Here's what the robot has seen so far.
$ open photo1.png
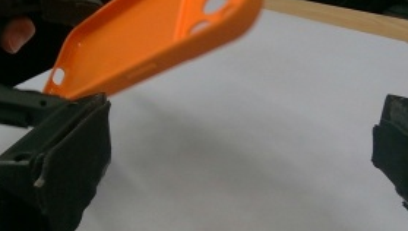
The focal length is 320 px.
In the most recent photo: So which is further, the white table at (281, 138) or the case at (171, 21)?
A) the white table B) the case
A
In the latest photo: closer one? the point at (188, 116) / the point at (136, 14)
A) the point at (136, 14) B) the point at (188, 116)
A
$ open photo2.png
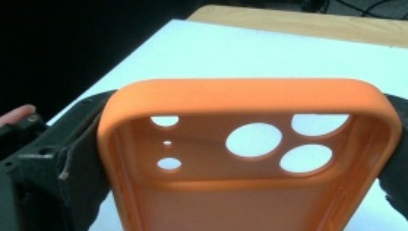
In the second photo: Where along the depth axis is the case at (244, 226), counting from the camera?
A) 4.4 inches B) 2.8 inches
A
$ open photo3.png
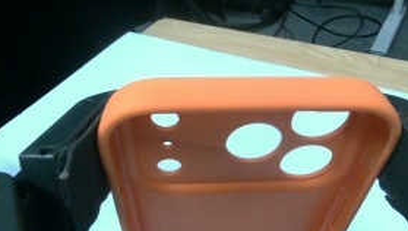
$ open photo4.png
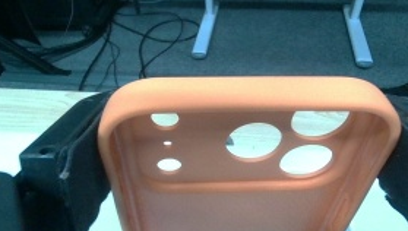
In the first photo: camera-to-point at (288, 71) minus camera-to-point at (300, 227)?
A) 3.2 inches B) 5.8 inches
B
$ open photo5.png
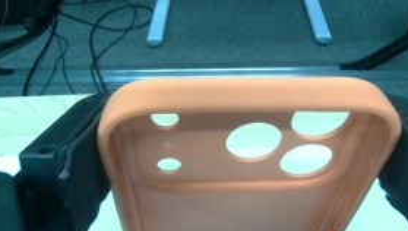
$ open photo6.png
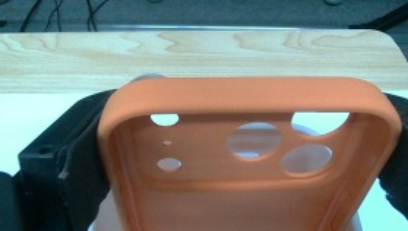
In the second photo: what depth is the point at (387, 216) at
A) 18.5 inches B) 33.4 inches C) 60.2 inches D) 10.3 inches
D
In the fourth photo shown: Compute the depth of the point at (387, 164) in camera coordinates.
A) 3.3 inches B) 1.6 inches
A
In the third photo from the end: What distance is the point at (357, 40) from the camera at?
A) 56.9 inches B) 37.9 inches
A
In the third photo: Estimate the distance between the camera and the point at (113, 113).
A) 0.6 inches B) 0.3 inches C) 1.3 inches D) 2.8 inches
D
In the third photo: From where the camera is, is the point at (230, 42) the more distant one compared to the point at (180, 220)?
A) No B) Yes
B
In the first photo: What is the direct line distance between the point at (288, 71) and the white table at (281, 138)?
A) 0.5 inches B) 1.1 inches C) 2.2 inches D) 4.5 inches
D
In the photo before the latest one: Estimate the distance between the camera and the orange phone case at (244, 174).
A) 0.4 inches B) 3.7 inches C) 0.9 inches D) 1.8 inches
B
